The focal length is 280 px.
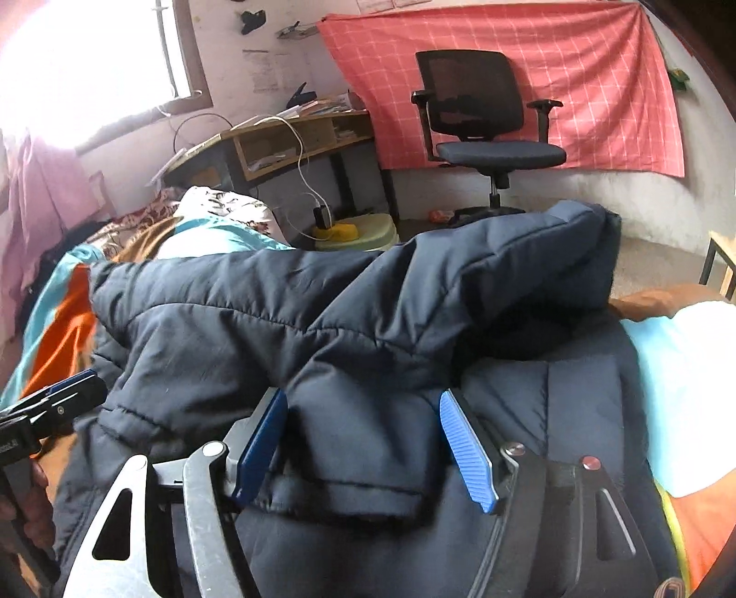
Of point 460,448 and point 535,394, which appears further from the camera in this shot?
point 535,394

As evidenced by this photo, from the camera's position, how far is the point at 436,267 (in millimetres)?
121

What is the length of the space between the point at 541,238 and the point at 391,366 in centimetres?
9.2

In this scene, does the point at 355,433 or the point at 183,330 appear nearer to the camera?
the point at 355,433

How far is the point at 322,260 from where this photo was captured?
0.492 feet

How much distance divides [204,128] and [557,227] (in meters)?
1.185

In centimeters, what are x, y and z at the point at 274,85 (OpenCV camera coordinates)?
(-45.0, -118.0, 100.3)

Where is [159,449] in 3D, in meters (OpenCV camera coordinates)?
(-0.097, 0.062, 0.097)

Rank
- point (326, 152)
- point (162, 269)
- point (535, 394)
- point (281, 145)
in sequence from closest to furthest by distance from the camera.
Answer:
1. point (535, 394)
2. point (162, 269)
3. point (281, 145)
4. point (326, 152)

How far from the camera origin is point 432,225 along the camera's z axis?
59.97 inches

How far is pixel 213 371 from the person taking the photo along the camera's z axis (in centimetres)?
11.6

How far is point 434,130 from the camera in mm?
1036

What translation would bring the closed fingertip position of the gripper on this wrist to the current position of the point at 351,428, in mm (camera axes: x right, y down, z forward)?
(-6, 4, -30)

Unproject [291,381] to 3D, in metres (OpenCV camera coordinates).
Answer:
(-0.032, 0.027, 0.120)

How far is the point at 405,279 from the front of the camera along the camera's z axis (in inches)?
5.02

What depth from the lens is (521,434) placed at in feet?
0.302

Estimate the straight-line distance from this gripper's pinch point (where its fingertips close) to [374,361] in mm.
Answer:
23

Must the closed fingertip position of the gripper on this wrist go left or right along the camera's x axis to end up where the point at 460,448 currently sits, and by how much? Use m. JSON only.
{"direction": "right", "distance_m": 0.030}

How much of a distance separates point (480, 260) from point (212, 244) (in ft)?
1.089

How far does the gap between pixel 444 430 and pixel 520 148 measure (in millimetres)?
1083

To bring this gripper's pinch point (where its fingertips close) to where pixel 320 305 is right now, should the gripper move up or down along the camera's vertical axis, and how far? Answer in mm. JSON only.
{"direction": "up", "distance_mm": 43}

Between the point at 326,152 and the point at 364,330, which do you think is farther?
the point at 326,152

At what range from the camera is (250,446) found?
7.2 cm

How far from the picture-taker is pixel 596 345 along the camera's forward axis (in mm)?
115

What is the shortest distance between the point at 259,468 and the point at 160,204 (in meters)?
0.817

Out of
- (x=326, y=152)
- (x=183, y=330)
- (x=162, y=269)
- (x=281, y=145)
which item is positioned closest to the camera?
(x=183, y=330)

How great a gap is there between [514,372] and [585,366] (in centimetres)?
4.0
